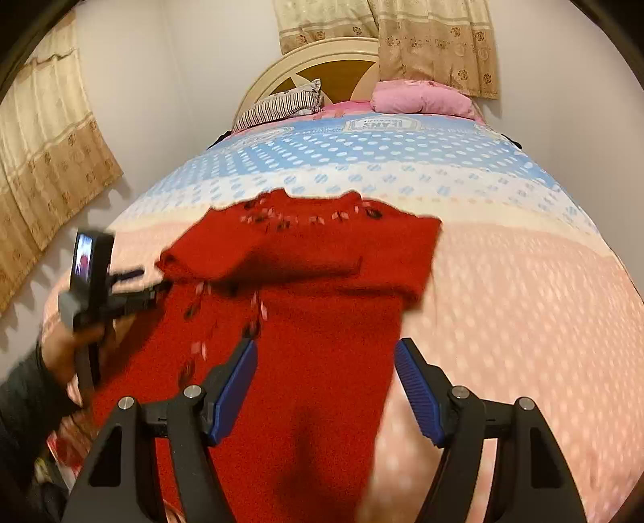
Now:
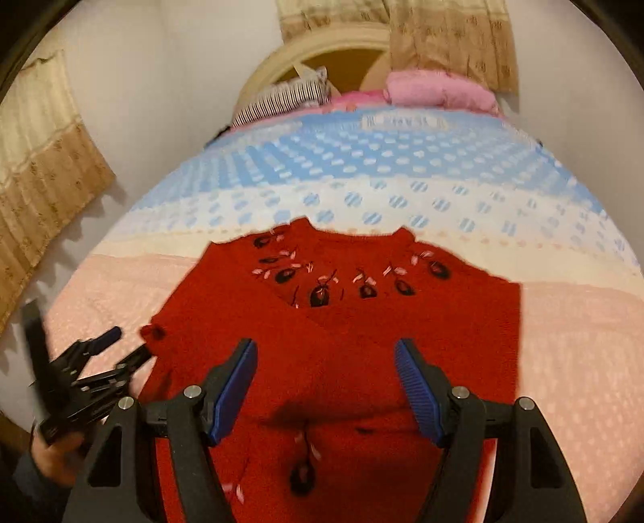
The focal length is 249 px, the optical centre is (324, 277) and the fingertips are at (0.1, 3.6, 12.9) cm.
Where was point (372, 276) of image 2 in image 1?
[322, 217]
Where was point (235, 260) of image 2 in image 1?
[228, 217]
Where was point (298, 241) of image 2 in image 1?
[275, 202]
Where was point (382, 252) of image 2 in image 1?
[333, 205]
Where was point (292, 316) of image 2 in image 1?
[262, 238]
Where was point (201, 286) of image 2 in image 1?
[201, 231]
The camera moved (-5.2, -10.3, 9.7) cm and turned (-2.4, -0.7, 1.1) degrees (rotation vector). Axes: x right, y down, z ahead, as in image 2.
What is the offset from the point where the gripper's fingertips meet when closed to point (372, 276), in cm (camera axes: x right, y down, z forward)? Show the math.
Match in image 1: (322, 217)
Lens distortion: small
Corrected for the turn = (322, 217) rotated by (2.4, 0.7, -1.1) degrees = (324, 206)
Shift in y = 206 − 276 = -70 px
Pixels from centre = 206 − 277 = -71 px
Depth = (focal length × move down − pixels from centre × move ahead) / shift = (249 × (-10.3) − (-71) × 9.7) / (-70) = (-2564.7 − (-688.7)) / (-70) = -1876 / (-70) = 26.8 cm
Right of the camera = (x − centre x) × depth / focal length = (372 − 324) × 26.8 / 249 = 5.2 cm
Down from the camera = (y − centre y) × depth / focal length = (276 − 277) × 26.8 / 249 = -0.1 cm
From the fingertips = (right, down, depth) − fingertips = (5.2, -0.1, 26.8) − (0.1, 3.6, 12.9) = (5.1, -3.7, 13.9) cm
Would the fingertips close on that exact spot? no
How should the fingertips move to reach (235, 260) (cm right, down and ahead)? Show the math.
Match in image 1: (228, 217)
Lens distortion: too large to triangulate
Estimated depth ≈ 32.5 cm
Right of the camera ≈ -12.2 cm
Down from the camera ≈ -2.4 cm
From the fingertips = (right, down, depth) − fingertips = (-12.2, -2.4, 32.5) − (0.1, 3.6, 12.9) = (-12.3, -6.0, 19.6) cm
Would the fingertips close on that exact spot? no
